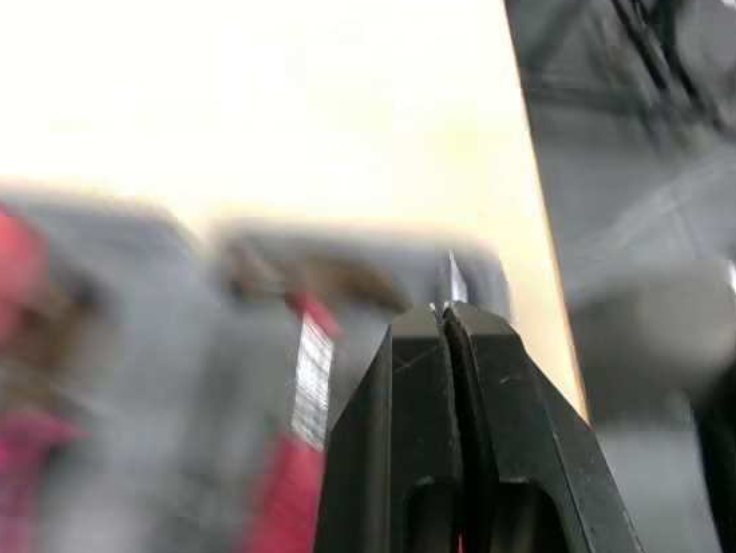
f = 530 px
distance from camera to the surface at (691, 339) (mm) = 345
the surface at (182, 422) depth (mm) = 165
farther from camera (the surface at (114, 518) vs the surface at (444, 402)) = surface at (114, 518)
